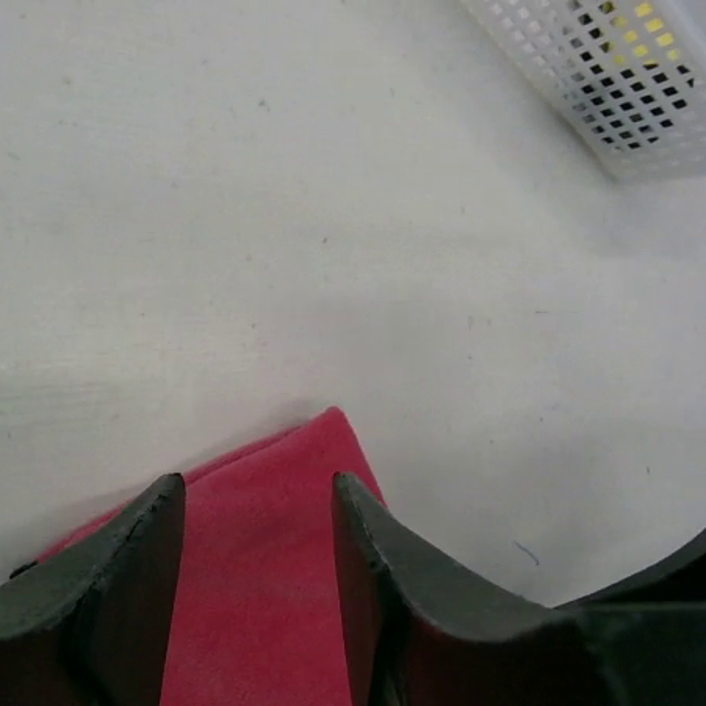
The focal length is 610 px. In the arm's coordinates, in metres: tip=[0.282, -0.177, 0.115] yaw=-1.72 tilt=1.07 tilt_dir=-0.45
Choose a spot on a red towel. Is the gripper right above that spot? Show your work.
Red towel: at (257, 680)
Going straight down, the gripper lands at: (140, 479)
Offset right in the picture ≈ 0.047 m
Offset up in the picture ≈ -0.080 m
Picture right, in the arm's axes = (cos(yaw), sin(yaw)) = (cos(-1.72), sin(-1.72)) = (-0.149, -0.989)
Picture up, in the arm's axes = (-sin(yaw), cos(yaw)) = (0.989, -0.149)
Move = offset right × picture right + offset up × picture up = 0.047 × (-0.149, -0.989) + (-0.080) × (0.989, -0.149) = (-0.086, -0.035) m
New position = tip + move = (0.282, -0.177) + (-0.086, -0.035) = (0.196, -0.212) m
Distance to move = √((-0.086)² + (-0.035)²) = 0.093 m
Lined up (within 0.02 m)? 0.093 ≥ 0.02, so no
